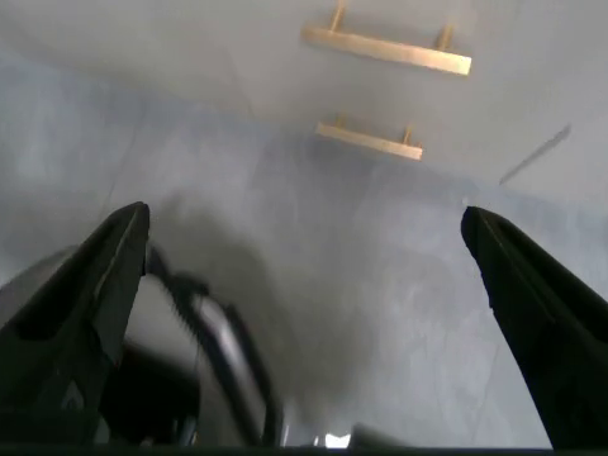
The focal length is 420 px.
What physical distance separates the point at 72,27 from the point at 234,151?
34.3 cm

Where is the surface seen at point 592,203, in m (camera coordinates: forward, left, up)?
(0.643, -0.427, 0.037)

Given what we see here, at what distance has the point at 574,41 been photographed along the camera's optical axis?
1.112 ft

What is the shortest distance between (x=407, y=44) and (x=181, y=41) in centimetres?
28.8

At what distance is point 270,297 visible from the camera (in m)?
0.771

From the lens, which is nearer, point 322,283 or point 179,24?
point 179,24

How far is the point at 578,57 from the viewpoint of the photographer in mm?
355

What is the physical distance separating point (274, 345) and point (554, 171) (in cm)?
51.8

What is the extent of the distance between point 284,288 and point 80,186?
0.487 m

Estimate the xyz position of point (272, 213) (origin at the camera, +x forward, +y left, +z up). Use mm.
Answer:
(793, 60, 28)

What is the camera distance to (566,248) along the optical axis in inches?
29.32

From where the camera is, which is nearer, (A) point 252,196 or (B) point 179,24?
(B) point 179,24

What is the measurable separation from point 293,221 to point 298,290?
0.428ft

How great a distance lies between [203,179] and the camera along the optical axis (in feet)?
2.696

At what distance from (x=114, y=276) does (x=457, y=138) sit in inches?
21.19

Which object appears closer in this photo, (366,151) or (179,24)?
(179,24)

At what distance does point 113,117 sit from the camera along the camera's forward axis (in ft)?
2.847

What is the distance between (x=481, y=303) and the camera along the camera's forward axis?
2.426 feet

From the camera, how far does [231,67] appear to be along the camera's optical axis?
552 millimetres

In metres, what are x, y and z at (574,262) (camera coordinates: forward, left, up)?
(0.741, -0.462, -0.060)

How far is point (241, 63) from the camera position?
535 mm
